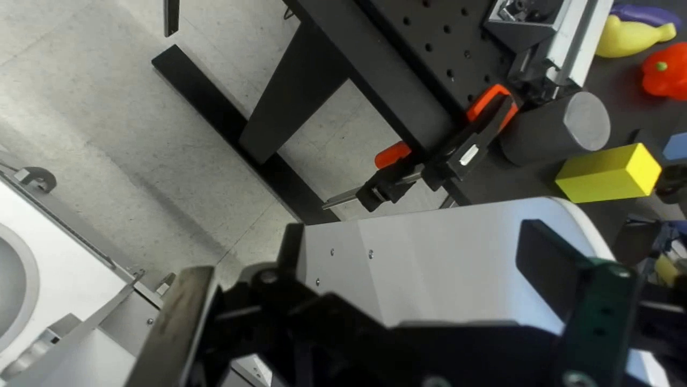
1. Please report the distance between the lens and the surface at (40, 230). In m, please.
approx. 0.450 m
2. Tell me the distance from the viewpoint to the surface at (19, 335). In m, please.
approx. 0.431 m
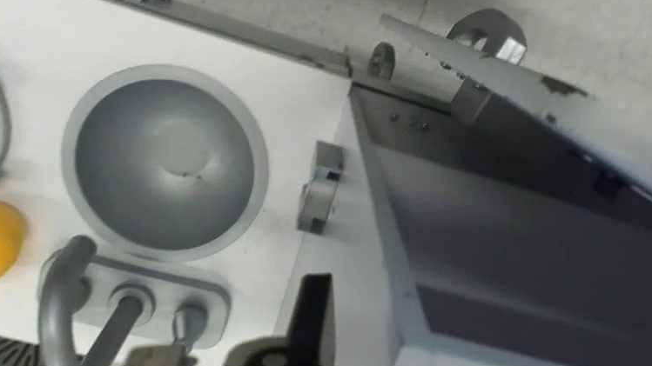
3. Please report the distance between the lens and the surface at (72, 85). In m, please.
approx. 0.543 m
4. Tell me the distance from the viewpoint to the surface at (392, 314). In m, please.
approx. 0.167 m
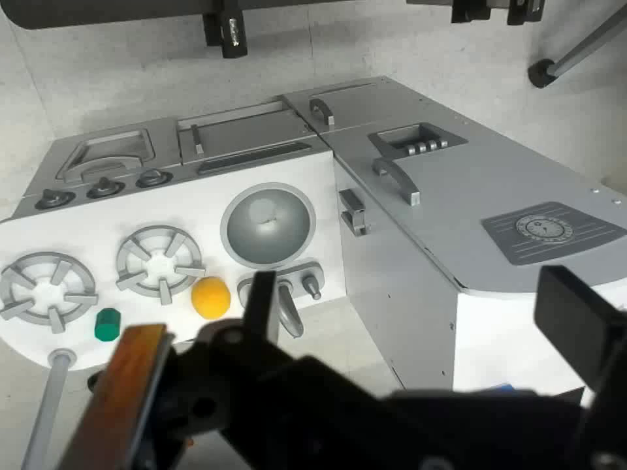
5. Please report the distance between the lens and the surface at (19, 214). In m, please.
approx. 0.730 m
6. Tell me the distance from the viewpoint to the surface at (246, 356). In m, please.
approx. 0.107 m
